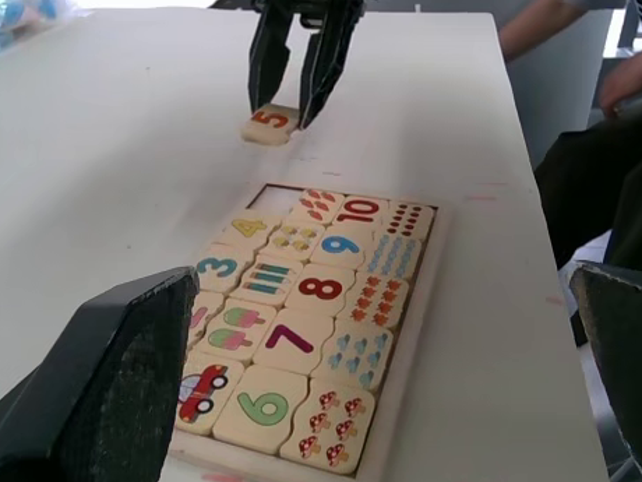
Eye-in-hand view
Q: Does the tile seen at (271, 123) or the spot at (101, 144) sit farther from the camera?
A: The spot at (101, 144)
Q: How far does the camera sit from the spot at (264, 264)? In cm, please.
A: Approx. 29.0 cm
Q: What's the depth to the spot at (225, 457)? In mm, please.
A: Approx. 200 mm
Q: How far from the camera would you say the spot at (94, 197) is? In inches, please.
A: Approx. 14.1 in
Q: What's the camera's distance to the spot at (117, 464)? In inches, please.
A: Approx. 2.6 in
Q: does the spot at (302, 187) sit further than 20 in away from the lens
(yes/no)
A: No
